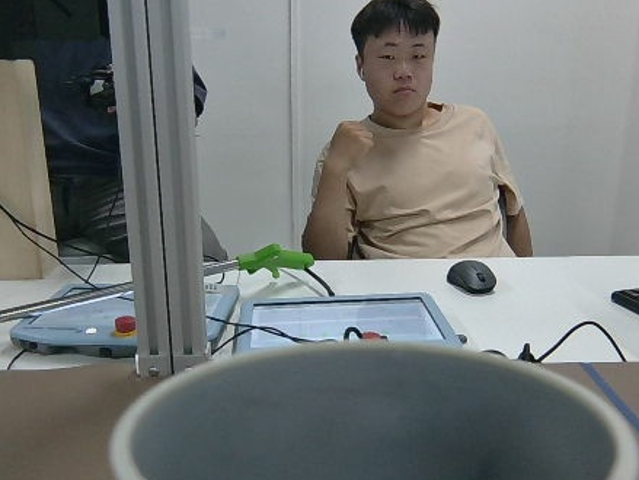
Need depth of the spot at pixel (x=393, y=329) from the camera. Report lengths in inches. Somewhere near 36.8 in.
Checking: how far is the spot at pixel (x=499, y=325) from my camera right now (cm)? 102.0 cm or so.
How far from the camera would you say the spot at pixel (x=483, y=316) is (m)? About 1.052 m from the camera.
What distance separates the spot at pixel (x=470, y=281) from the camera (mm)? 1163 mm from the camera.
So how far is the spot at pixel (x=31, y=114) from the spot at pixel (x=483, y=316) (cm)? Around 86.0 cm.
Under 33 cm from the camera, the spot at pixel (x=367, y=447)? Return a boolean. True
